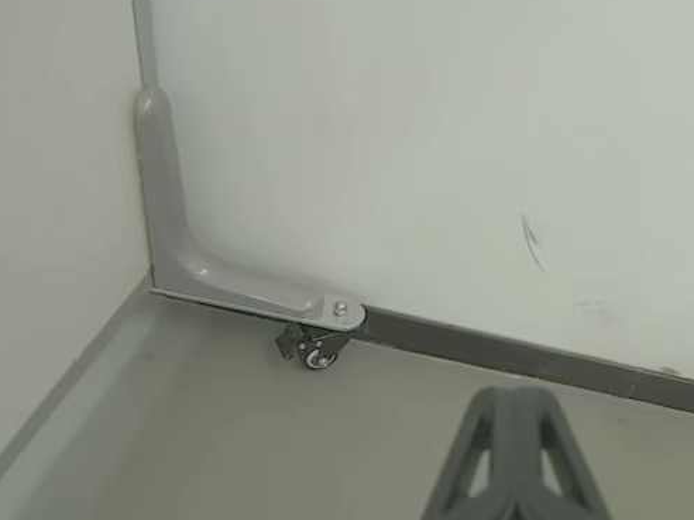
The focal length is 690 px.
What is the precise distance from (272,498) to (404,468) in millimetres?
121

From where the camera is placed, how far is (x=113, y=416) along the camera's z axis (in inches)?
27.27

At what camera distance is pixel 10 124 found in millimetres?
505

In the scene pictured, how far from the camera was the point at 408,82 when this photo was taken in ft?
1.99

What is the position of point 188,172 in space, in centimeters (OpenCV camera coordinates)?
(-14.6, -8.2, 72.7)

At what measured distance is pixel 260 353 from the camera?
2.501ft

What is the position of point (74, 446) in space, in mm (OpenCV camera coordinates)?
(-231, 164, 660)

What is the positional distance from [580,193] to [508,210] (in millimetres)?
71

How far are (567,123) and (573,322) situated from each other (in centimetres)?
22.9

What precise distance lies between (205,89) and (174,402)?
0.29 meters

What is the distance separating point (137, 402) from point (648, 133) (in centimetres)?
53.1

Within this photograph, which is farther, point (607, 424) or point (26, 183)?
point (607, 424)

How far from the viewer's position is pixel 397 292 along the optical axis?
2.446ft

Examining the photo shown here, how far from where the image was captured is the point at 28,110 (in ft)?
1.70

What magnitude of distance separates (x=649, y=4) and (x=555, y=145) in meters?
0.14

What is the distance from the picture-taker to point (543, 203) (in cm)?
63.3

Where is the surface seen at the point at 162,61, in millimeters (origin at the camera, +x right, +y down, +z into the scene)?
(-152, -170, 661)

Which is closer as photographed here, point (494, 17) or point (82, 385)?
point (494, 17)

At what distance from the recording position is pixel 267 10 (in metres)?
0.61

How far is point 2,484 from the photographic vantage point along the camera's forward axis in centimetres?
57.1
